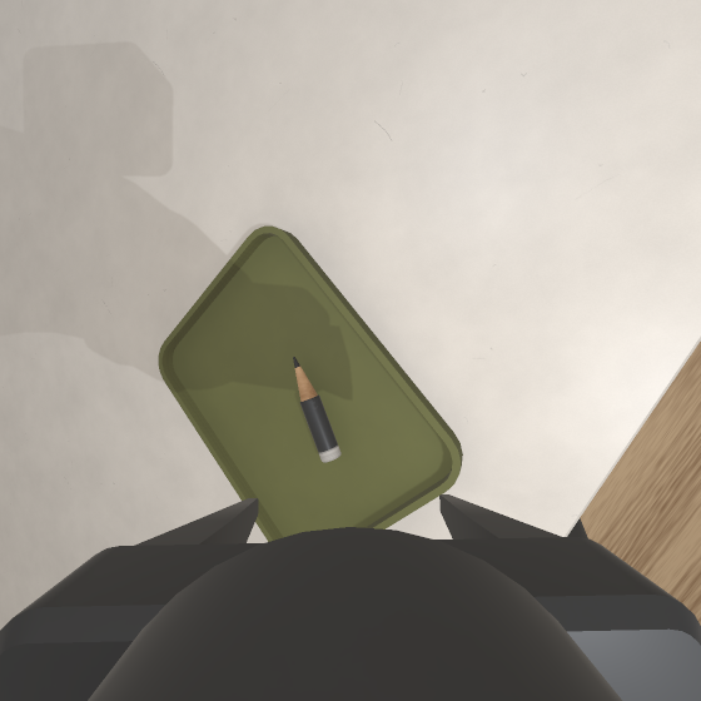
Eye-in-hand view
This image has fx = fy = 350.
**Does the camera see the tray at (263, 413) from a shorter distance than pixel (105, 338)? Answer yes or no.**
yes

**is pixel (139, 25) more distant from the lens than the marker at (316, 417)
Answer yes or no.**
yes

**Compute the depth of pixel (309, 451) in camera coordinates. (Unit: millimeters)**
approximately 293 millimeters

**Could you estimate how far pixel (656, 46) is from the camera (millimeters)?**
approximately 189 millimeters

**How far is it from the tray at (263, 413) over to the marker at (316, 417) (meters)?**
approximately 0.063 meters

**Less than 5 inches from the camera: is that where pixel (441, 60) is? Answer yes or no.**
no

